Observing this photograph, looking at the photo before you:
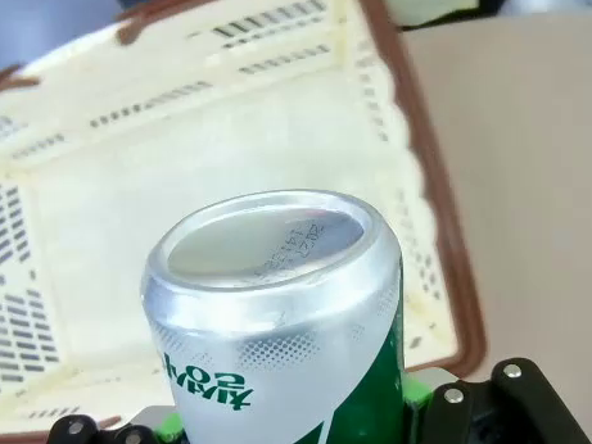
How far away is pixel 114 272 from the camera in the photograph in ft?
1.495

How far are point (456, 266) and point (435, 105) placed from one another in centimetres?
24.8

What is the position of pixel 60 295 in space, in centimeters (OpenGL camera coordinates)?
(-25.6, -8.0, -46.0)

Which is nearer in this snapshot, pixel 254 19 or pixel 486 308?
pixel 254 19

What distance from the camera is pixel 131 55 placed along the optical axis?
278 millimetres

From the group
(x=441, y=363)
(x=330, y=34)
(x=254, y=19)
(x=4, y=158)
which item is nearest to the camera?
(x=441, y=363)

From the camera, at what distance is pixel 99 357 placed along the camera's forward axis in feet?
1.496

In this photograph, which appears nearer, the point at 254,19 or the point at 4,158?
the point at 254,19

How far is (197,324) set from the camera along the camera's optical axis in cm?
8.2

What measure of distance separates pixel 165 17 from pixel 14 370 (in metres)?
0.340

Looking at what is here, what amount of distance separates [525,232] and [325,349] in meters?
0.410

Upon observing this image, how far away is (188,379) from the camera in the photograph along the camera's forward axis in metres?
0.088

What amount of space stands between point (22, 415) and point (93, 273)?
0.575 feet

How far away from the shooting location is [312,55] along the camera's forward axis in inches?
14.44

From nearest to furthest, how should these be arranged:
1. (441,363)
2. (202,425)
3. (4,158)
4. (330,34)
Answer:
1. (202,425)
2. (441,363)
3. (330,34)
4. (4,158)

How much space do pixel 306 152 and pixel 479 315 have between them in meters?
0.252

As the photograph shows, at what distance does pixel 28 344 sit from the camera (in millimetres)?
399

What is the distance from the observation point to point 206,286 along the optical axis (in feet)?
0.275

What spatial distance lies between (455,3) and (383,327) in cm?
53.0

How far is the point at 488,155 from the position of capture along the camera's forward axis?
43.0 cm

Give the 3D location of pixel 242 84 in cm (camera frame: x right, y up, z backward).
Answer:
(-4.7, 12.3, -40.0)

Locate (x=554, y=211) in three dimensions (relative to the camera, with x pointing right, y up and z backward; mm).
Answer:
(262, 13, -424)

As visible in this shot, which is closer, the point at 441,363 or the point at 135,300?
the point at 441,363
